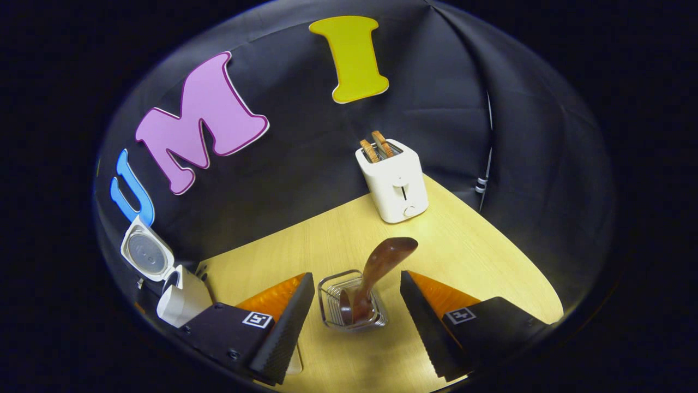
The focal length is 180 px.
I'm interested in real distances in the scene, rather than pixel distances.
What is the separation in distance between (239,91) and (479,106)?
0.644 metres

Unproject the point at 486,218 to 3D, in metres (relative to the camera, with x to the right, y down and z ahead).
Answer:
(0.539, 0.075, 0.535)

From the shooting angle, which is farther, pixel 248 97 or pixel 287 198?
pixel 287 198

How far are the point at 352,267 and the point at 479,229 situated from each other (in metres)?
0.294

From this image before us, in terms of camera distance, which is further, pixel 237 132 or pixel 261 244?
pixel 261 244

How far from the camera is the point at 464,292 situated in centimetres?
21.1

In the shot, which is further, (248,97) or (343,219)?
(343,219)

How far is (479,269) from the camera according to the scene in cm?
22.9

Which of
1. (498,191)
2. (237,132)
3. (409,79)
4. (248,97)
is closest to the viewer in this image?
(248,97)

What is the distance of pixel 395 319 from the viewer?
22.4 centimetres

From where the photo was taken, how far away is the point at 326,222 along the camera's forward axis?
531 millimetres

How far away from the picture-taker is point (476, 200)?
0.567 metres

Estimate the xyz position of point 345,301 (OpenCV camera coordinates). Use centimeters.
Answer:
(-0.6, 15.3, 20.2)

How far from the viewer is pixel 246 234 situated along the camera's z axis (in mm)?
538

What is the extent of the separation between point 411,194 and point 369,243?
0.528 ft

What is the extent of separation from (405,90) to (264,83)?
14.01 inches

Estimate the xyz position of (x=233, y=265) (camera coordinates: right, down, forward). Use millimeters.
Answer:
(-436, 268, 509)

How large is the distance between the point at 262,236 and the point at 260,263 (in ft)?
0.442

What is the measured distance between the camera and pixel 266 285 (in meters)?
0.389

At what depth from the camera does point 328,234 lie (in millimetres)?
482

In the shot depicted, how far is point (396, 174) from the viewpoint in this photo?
0.331 metres

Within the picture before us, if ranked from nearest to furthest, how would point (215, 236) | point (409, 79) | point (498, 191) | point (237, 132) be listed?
point (237, 132)
point (409, 79)
point (498, 191)
point (215, 236)

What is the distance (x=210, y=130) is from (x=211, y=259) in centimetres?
66.7
